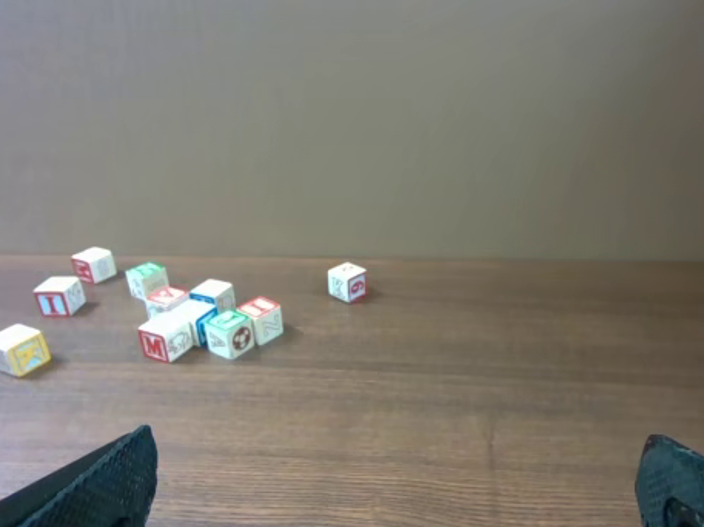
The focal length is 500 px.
Query: If the red drawing at column 153, row 344 were pushed toward the left edge of the photo, would it get horizontally farther from the yellow-sided cube at column 17, row 349?
Result: no
Query: Is the claim 'the red drawing at column 153, row 344 is not on the left side of the photo' correct?
Result: no
Query: Relative to the yellow-sided cube at column 17, row 349, is the camera's pointing error a leftward one?
Result: no
